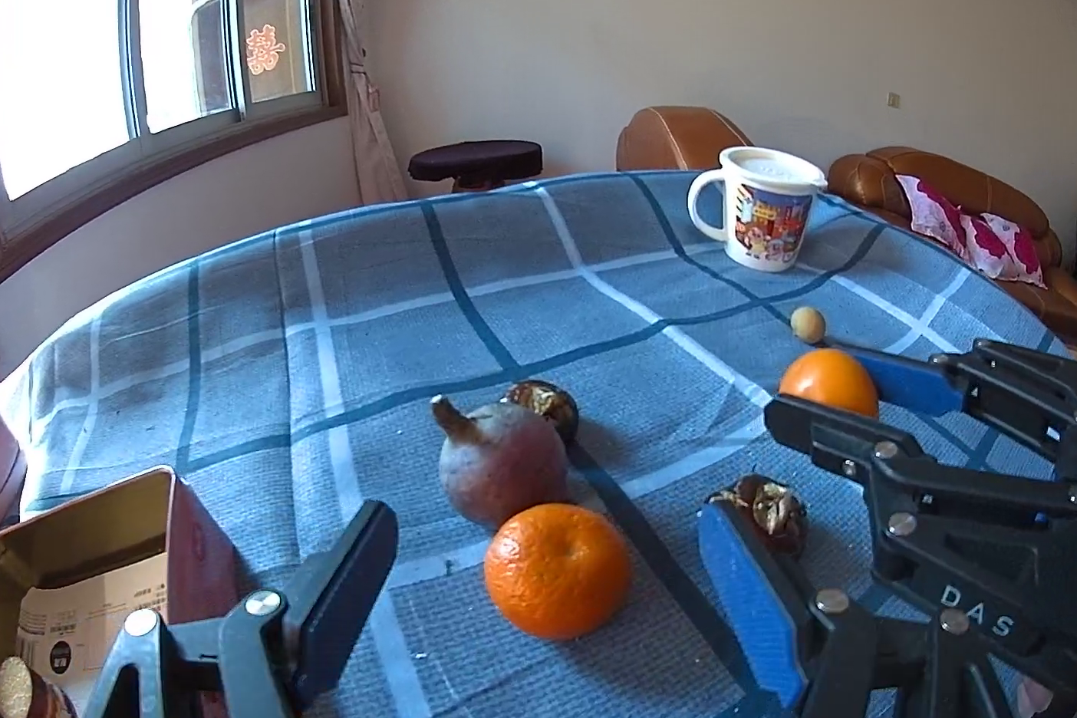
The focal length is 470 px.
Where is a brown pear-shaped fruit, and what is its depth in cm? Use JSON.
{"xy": [502, 454], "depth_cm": 16.2}
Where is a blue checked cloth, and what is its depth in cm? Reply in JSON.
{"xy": [281, 364], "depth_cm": 27.3}
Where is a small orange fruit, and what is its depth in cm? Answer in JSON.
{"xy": [558, 568], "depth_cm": 13.2}
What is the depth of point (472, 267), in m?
0.358
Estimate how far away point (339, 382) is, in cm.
25.6
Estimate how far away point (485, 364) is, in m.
0.277
